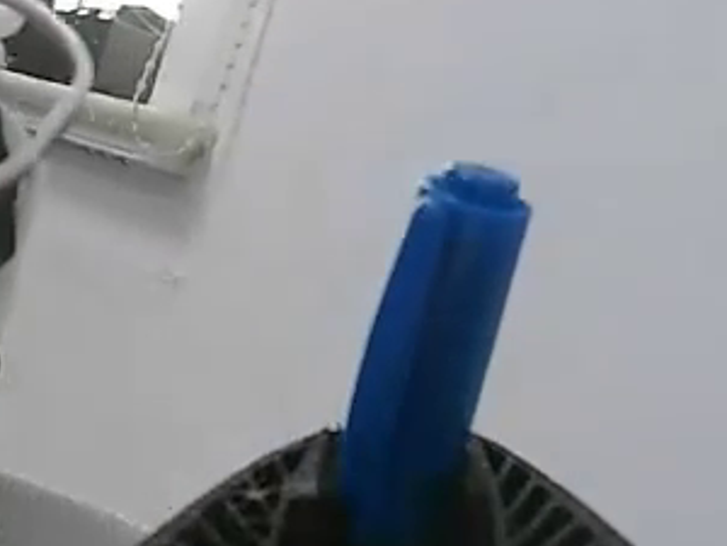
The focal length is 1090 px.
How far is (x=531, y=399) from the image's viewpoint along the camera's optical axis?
438 mm

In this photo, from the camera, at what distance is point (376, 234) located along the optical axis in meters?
0.501

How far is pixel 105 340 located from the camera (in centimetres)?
58.4

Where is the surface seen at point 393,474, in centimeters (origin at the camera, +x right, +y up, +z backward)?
(0.3, -2.1, -11.6)

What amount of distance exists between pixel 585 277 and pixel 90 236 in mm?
295

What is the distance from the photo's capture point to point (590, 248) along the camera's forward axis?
1.437ft

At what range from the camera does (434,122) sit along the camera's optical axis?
49.9cm

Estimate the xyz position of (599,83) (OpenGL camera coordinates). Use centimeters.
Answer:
(10.0, 8.0, -45.4)

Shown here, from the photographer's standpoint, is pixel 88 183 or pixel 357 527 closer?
pixel 357 527

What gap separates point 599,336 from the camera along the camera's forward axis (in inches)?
16.80

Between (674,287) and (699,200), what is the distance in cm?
3.6

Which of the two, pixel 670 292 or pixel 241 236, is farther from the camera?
pixel 241 236

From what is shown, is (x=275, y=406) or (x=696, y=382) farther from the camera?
(x=275, y=406)

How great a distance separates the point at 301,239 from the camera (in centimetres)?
52.5

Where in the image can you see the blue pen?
[432,323]

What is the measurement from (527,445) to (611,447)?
0.037m

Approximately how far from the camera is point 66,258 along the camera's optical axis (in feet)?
2.024

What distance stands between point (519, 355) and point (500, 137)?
0.323 ft
